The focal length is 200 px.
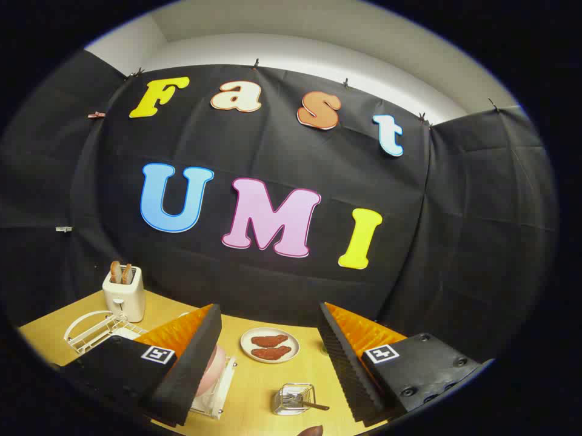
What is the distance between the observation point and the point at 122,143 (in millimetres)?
639

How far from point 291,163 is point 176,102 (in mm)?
673

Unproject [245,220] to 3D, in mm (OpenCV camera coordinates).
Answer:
(-180, 12, 770)

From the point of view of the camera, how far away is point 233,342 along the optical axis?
51.5 cm

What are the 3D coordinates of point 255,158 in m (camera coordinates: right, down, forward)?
(-0.138, -0.277, 0.758)

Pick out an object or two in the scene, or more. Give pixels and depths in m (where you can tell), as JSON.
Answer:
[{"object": "dark handle", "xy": [318, 406]}, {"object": "dish rack", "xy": [220, 393]}, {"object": "table", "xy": [256, 387]}, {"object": "white plate", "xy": [269, 344], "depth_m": 0.518}]

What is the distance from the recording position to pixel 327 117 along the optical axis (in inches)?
31.50

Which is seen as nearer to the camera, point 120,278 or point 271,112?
point 120,278

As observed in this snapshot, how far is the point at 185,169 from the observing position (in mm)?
712

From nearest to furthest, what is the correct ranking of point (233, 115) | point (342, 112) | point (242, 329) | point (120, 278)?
1. point (120, 278)
2. point (242, 329)
3. point (233, 115)
4. point (342, 112)

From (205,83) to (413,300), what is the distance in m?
1.614

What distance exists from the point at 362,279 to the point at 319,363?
1.688 feet

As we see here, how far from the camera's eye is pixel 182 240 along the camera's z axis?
730 mm

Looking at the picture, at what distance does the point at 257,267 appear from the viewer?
0.786m

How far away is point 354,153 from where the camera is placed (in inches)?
32.80

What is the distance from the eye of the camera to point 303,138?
788 millimetres

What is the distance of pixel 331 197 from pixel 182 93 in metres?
0.929

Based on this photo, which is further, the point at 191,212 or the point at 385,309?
the point at 385,309
